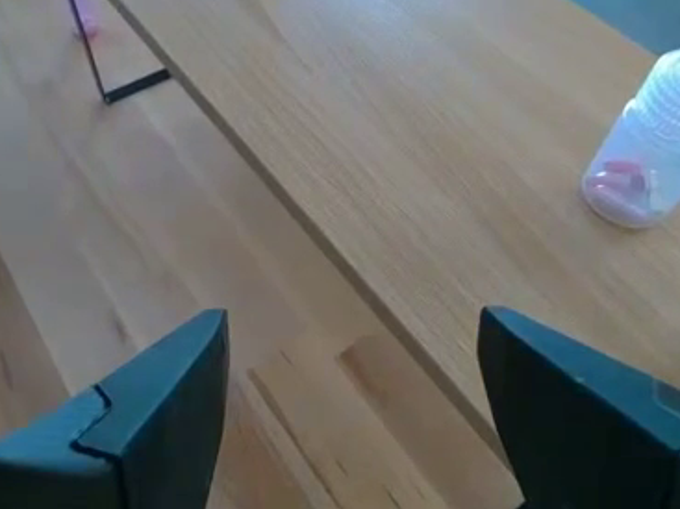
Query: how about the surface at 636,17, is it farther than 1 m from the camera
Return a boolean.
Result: true
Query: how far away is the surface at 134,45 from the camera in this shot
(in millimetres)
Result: 491 mm
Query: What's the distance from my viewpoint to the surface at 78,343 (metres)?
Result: 0.346 m
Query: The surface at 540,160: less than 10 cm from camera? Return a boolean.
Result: false
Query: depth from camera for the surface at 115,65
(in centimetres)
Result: 47.5 cm
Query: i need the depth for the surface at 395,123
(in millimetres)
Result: 258 mm
